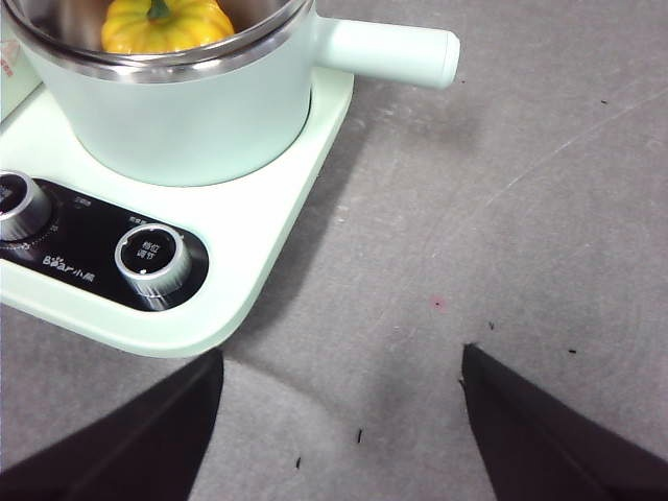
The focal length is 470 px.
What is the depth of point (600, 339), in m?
0.313
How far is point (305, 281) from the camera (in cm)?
31.7
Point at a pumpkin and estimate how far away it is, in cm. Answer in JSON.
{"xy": [166, 22], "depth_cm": 27.2}
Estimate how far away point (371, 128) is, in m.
0.388
